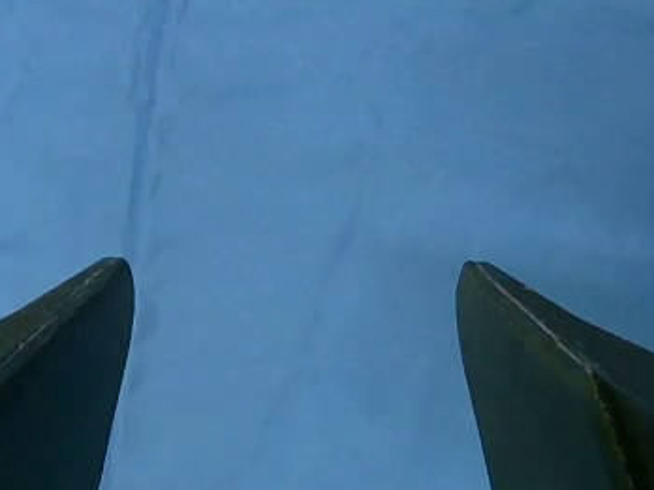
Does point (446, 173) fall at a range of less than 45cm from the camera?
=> Yes.
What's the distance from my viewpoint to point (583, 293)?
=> 26.4cm.
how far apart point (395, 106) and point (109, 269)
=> 16.2cm.
